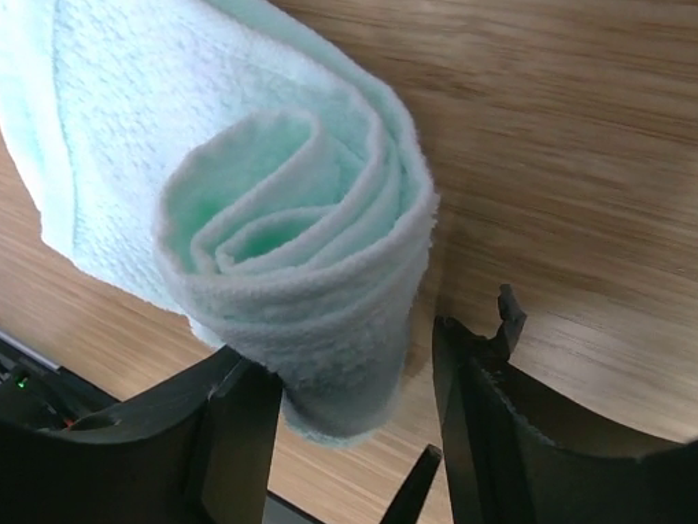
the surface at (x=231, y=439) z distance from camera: 94 millimetres
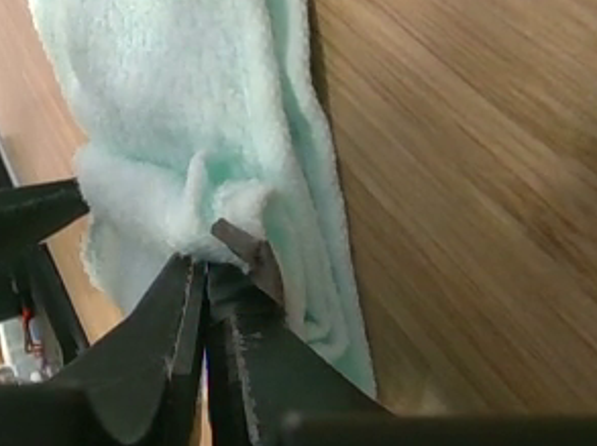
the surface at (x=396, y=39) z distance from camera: 107 millimetres
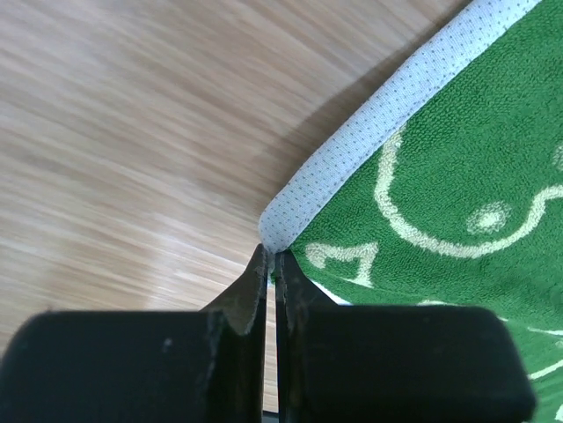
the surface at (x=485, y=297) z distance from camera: 193 millimetres
